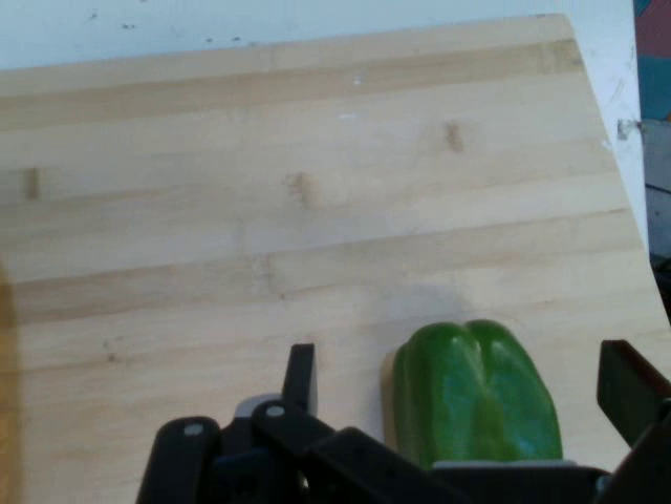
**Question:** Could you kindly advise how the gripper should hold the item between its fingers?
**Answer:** Grip it gently by its sides, without crushing it.

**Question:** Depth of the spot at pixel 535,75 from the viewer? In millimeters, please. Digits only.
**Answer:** 402

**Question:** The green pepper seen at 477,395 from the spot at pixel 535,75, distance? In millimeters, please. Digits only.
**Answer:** 224

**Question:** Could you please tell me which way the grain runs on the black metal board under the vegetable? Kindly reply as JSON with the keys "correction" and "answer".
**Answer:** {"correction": "The board is not black metal; it looks like light-coloured wood.", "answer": "The grain runs roughly from side to side across the photo."}

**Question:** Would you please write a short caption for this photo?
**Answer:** Gripper reaching for a green pepper

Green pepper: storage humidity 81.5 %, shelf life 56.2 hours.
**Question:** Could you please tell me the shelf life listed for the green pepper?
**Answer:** 56.2 hours

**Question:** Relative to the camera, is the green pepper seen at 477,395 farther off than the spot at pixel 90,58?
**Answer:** no

